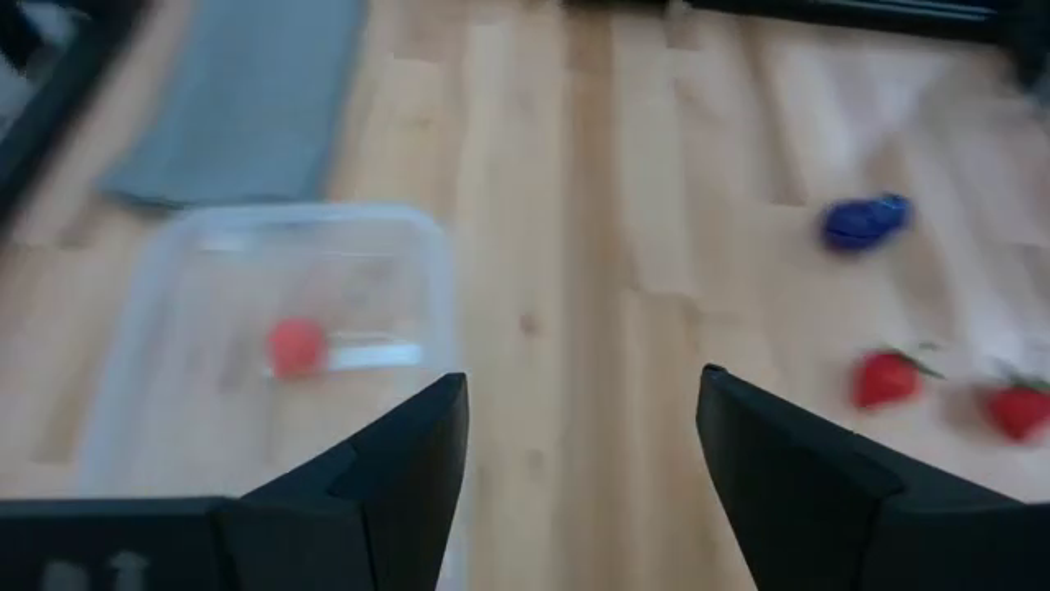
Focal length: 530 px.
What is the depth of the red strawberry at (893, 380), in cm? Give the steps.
Physical span ≈ 2.8 cm
Edges: (888, 350), (898, 401)
Apparent span = √((898 − 888)² + (401 − 350)²) = 52 px
Distance = focal length × physical span / apparent span = 530 × 2.8 / 52 = 28.5 cm
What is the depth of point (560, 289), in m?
0.319
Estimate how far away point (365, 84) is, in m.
0.387
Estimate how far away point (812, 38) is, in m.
0.469
